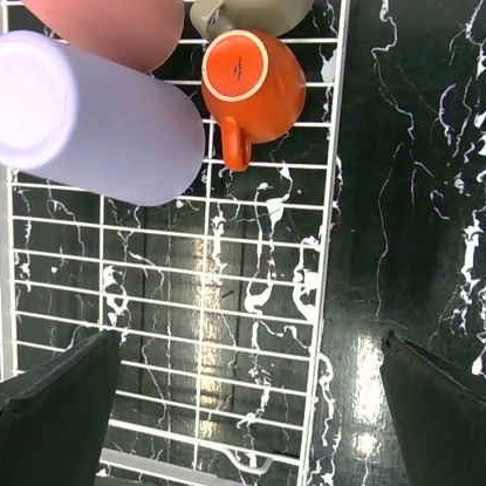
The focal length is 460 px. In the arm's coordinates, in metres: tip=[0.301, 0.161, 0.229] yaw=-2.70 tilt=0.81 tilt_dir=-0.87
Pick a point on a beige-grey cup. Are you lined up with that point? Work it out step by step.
Beige-grey cup: pixel (205, 20)
Spot straight below the gripper: (322, 285)
Offset right in the image ~ -0.057 m
Offset up in the image ~ 0.162 m
Image right, in the arm's axes = (cos(yaw), sin(yaw)) = (cos(-2.70), sin(-2.70)) = (-0.904, -0.427)
Image up, in the arm's axes = (-sin(yaw), cos(yaw)) = (0.427, -0.904)
Move = offset right * image right + offset up * image up = -0.057 * (-0.904, -0.427) + 0.162 * (0.427, -0.904) = (0.121, -0.122) m
New position = tip + move = (0.301, 0.161) + (0.121, -0.122) = (0.422, 0.039) m
Distance to move = sqrt(0.121**2 + (-0.122)**2) = 0.172 m
Lined up (within 0.02 m)? 0.172 >= 0.02, so no
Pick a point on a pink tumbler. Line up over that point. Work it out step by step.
Pink tumbler: pixel (135, 34)
Spot straight below the gripper: (322, 285)
Offset right in the image ~ -0.104 m
Offset up in the image ~ 0.160 m
Image right, in the arm's axes = (cos(yaw), sin(yaw)) = (cos(-2.70), sin(-2.70)) = (-0.904, -0.427)
Image up, in the arm's axes = (-sin(yaw), cos(yaw)) = (0.427, -0.904)
Move = offset right * image right + offset up * image up = -0.104 * (-0.904, -0.427) + 0.160 * (0.427, -0.904) = (0.162, -0.100) m
New position = tip + move = (0.301, 0.161) + (0.162, -0.100) = (0.463, 0.061) m
Distance to move = sqrt(0.162**2 + (-0.100)**2) = 0.190 m
Lined up before the move (within 0.02 m)? 0.190 >= 0.02, so no
